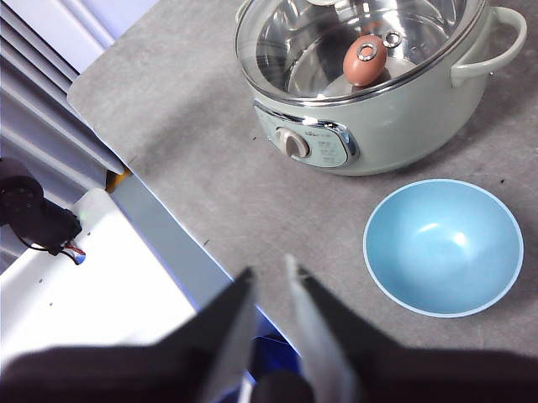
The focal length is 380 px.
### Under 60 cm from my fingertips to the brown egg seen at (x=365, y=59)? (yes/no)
yes

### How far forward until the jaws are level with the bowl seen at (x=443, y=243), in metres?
0.200 m

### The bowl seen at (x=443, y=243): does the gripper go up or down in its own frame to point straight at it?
down

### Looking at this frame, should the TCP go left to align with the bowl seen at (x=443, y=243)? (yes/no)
no

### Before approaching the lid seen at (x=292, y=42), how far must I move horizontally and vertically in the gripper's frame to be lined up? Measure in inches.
0.8 in right and 3.3 in up

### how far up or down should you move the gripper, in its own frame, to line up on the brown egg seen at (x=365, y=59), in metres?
0.066 m up

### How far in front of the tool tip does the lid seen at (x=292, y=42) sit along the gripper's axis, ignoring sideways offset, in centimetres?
37.2 cm

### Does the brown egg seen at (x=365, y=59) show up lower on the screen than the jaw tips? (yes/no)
no

